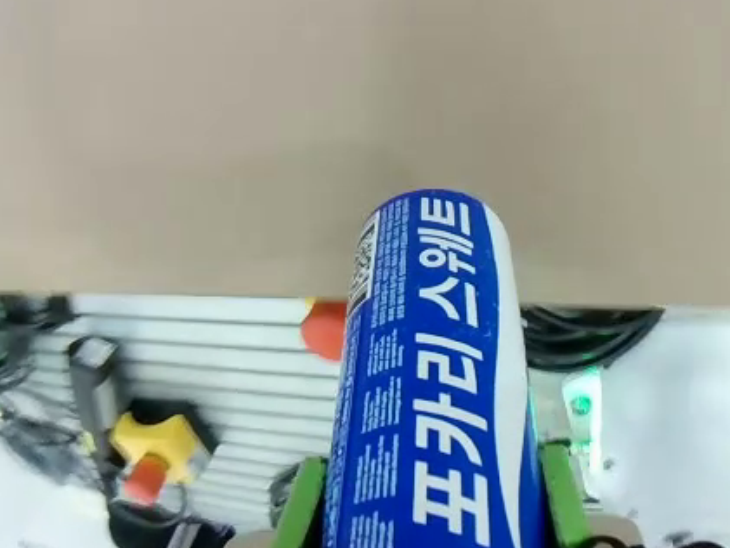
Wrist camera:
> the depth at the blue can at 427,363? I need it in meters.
0.119 m
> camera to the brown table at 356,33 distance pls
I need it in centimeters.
19.3 cm
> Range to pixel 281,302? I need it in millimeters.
458 mm
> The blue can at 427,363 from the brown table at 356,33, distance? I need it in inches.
4.8 in
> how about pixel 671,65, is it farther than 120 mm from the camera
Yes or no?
Yes
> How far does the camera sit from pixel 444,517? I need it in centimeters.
9.7 cm
